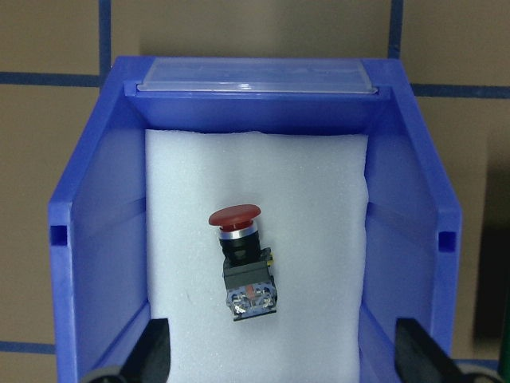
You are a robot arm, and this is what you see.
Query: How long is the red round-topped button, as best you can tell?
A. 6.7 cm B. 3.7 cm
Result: B. 3.7 cm
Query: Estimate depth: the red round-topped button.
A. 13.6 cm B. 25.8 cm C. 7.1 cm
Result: B. 25.8 cm
